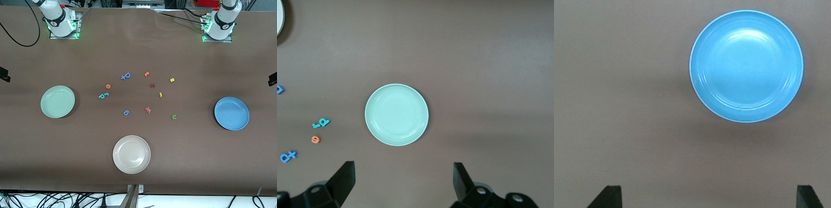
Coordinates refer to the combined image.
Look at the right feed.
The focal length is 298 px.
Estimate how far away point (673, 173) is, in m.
0.582
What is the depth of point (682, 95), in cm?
55.3
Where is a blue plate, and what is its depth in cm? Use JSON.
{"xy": [747, 65], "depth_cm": 53.2}
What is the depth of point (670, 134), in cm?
56.8
